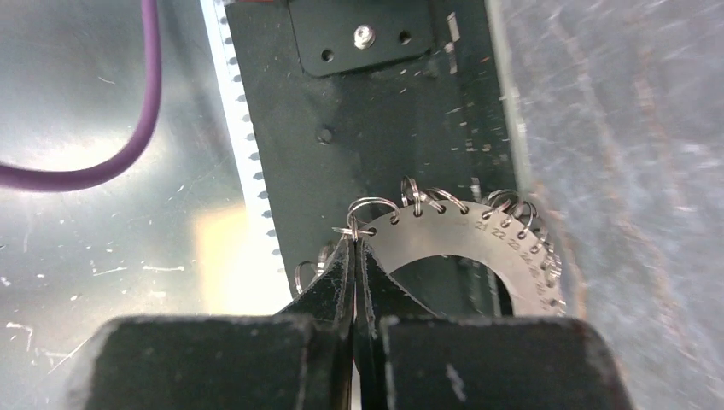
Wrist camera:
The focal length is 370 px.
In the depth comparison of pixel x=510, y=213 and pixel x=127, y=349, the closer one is pixel x=127, y=349.
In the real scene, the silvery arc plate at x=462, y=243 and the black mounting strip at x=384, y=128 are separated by 7 cm, point to point.
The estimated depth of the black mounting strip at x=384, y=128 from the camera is 20 cm.
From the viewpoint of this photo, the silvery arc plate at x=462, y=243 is 18 cm away.
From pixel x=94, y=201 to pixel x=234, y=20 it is 13 cm.
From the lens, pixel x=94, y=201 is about 21 cm away.
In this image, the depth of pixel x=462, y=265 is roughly 20 cm.
